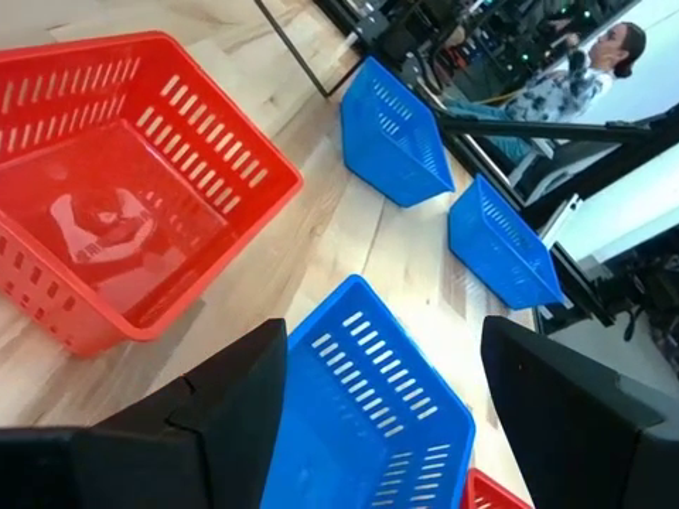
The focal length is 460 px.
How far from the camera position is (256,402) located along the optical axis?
80mm

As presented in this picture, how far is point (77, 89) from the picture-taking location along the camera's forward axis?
0.220 meters

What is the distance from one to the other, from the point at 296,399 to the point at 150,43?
0.689 feet

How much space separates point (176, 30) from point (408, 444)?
0.362 m

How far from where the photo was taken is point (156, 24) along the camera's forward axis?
0.360m

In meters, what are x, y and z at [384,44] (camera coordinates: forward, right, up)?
(0.677, 0.066, 0.310)

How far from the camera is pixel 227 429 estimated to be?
0.067 m

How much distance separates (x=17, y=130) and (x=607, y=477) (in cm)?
24.5

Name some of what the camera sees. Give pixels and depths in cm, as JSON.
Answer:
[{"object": "blue basket", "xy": [372, 396], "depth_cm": 27.7}]

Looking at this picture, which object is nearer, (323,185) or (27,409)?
(27,409)

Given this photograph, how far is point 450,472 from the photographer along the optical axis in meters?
0.233

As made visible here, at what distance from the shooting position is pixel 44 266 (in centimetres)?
14.6

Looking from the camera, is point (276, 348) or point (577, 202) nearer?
point (276, 348)

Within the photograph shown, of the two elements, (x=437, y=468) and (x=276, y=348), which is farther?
(x=437, y=468)

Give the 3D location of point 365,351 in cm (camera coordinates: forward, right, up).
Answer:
(27.1, 1.6, -5.7)

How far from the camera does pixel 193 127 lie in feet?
0.889

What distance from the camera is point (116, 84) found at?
247 millimetres

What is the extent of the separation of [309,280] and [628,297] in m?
0.781
